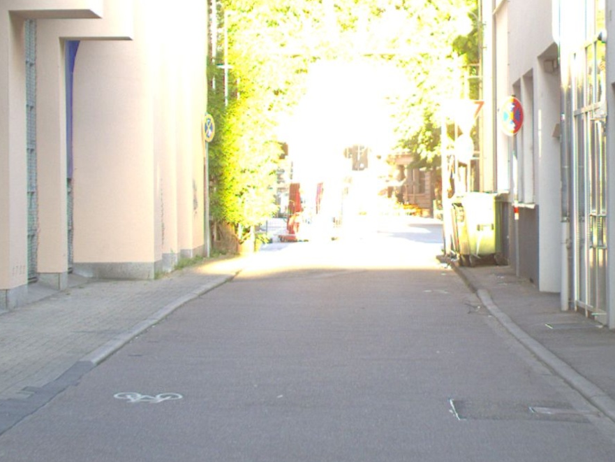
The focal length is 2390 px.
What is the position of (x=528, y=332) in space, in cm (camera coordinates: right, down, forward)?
(242, 111, 2618)

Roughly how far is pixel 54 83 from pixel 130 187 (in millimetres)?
5070

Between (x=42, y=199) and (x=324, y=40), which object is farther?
(x=324, y=40)

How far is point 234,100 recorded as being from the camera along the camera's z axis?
178ft

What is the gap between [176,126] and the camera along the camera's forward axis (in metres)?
39.0

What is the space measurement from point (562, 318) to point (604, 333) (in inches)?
117

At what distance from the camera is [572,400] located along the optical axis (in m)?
17.7

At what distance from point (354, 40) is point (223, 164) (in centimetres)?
524

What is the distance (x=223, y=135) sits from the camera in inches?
1999

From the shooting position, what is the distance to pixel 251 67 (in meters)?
54.6

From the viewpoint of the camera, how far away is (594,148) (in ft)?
95.0

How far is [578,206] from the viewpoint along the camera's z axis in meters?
34.2

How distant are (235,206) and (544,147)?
14.0 meters

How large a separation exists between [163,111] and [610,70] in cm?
1254

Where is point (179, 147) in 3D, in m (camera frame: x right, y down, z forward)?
(-2.08, -1.35, 38.94)

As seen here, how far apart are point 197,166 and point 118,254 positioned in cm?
552

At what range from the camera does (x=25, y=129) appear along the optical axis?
96.0 feet

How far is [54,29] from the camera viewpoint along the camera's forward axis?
112 feet

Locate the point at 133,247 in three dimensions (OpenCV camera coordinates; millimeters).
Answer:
(-2817, 263, 38845)
